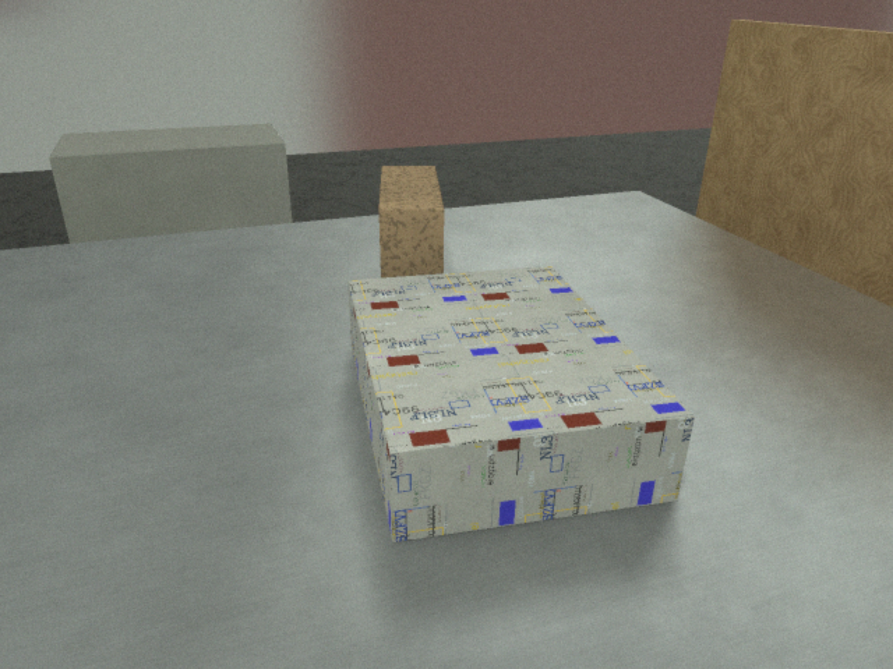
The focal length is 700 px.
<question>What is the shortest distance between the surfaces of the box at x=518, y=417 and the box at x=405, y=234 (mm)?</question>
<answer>37</answer>
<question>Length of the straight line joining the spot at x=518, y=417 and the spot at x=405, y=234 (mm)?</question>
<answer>242</answer>
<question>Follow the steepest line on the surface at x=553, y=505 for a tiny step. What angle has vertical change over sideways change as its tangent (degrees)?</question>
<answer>90</answer>
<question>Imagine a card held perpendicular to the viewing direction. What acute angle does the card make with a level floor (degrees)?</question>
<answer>63</answer>
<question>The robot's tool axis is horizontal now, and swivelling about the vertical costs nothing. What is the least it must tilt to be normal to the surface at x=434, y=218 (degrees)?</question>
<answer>0</answer>
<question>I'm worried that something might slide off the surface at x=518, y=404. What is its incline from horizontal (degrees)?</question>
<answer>0</answer>
